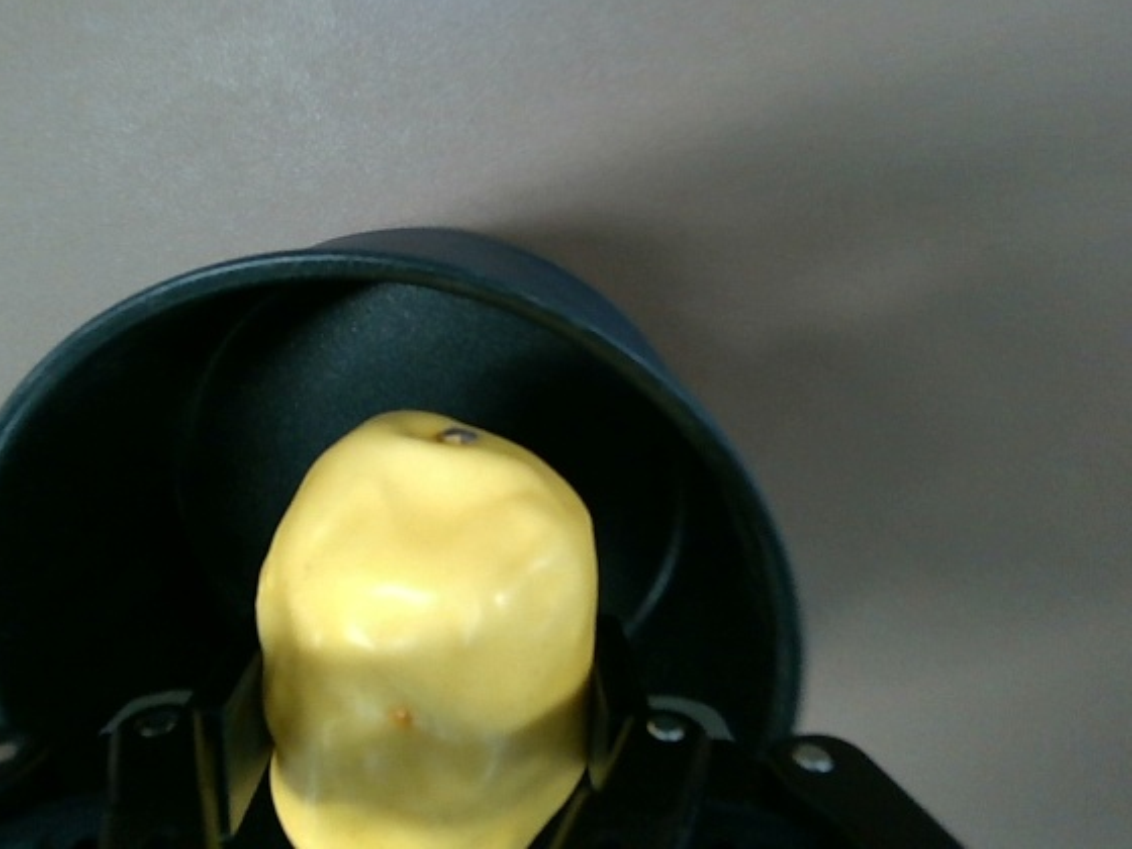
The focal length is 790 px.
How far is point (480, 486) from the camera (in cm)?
12.6
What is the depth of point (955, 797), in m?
0.25
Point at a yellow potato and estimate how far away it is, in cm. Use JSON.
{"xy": [429, 591], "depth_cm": 11.8}
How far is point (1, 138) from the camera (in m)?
0.22
